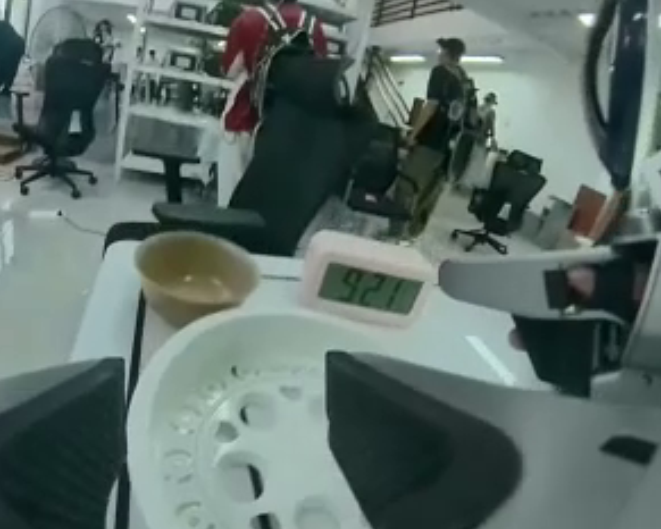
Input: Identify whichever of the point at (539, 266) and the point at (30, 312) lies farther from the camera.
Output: point at (30, 312)
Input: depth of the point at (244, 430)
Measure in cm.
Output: 23
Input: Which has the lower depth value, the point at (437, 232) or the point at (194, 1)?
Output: point at (194, 1)
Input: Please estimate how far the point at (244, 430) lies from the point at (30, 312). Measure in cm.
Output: 146
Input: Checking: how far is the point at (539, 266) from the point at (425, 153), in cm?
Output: 285
